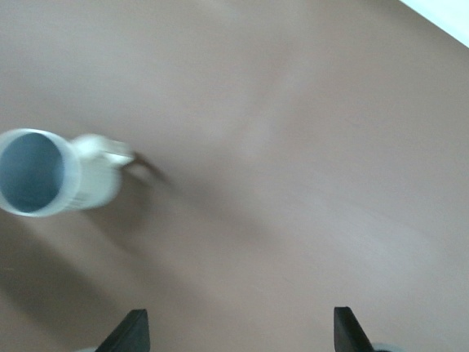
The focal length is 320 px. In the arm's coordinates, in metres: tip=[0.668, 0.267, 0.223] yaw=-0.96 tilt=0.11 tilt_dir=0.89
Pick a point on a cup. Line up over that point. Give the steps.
Cup: pixel (51, 175)
Spot straight below the gripper: (258, 242)
Offset right in the picture ≈ -0.221 m
Offset up in the picture ≈ 0.085 m
Picture right, in the arm's axes = (cos(yaw), sin(yaw)) = (cos(-0.96), sin(-0.96)) = (0.574, -0.819)
Picture up, in the arm's axes = (-sin(yaw), cos(yaw)) = (0.819, 0.574)
Move = offset right × picture right + offset up × picture up = -0.221 × (0.574, -0.819) + 0.085 × (0.819, 0.574) = (-0.057, 0.230) m
Target = tip + move = (0.668, 0.267) + (-0.057, 0.230) = (0.611, 0.497) m
Length of the move = √((-0.057)² + 0.230²) = 0.237 m
Lined up to begin with (within 0.02 m)? 0.237 ≥ 0.02, so no
